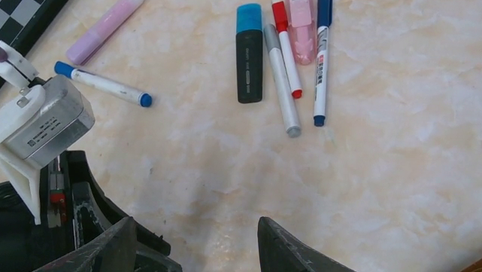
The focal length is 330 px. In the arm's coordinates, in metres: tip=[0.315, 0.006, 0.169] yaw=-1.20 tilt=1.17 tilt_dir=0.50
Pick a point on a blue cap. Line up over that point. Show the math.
Blue cap: pixel (249, 11)
Spot straight below the gripper: (249, 249)
Offset right in the image ≈ 0.011 m
Offset up in the image ≈ 0.238 m
Image right, in the arm's axes = (cos(yaw), sin(yaw)) = (cos(-1.20), sin(-1.20)) = (0.362, -0.932)
Image up, in the arm's axes = (-sin(yaw), cos(yaw)) = (0.932, 0.362)
Move = offset right × image right + offset up × image up = 0.011 × (0.362, -0.932) + 0.238 × (0.932, 0.362) = (0.226, 0.076) m
New position = tip + move = (0.315, 0.006) + (0.226, 0.076) = (0.541, 0.082) m
Distance to move = √(0.226² + 0.076²) = 0.238 m
Lined up to begin with (within 0.02 m)? 0.238 ≥ 0.02, so no
